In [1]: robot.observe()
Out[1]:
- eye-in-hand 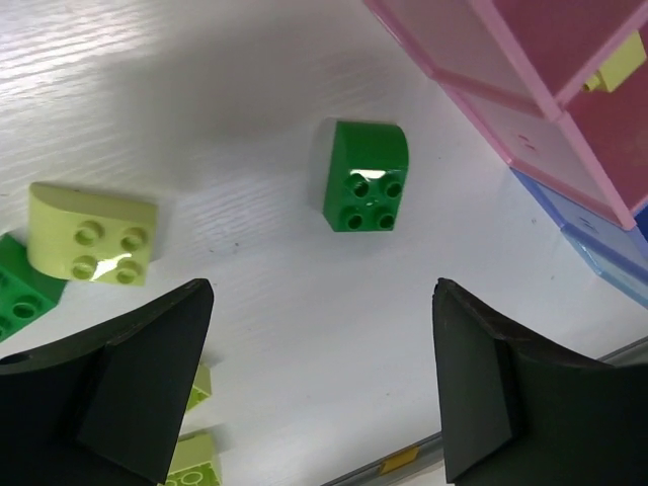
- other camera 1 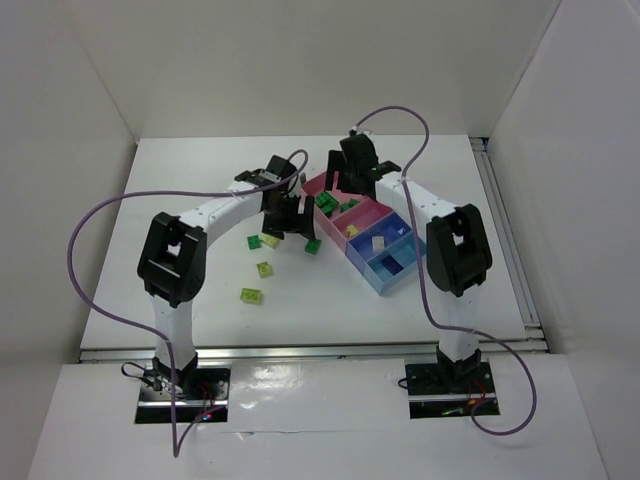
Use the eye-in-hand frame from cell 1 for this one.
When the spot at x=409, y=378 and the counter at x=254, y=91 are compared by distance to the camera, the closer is the counter at x=254, y=91.
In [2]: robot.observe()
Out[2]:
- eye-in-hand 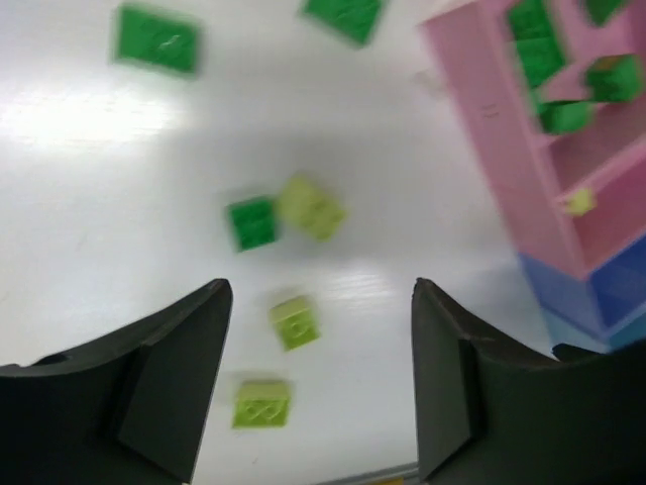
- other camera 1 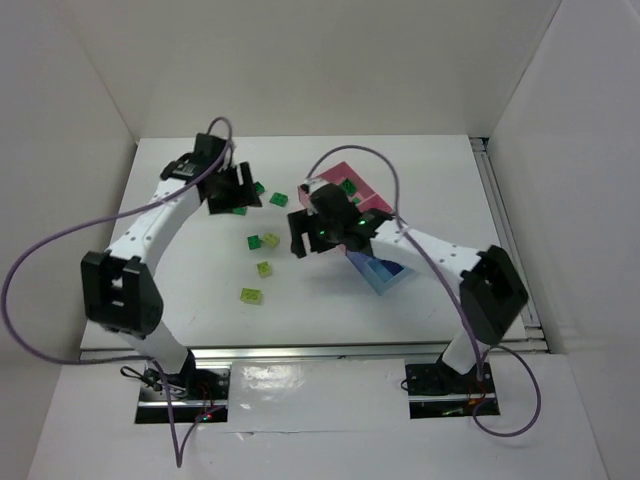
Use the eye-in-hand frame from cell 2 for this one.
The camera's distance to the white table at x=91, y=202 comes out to 10.3 inches.
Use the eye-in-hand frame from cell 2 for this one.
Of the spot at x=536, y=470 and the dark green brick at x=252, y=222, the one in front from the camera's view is the spot at x=536, y=470.
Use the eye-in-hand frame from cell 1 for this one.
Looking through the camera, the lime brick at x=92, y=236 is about 6.1 inches away.
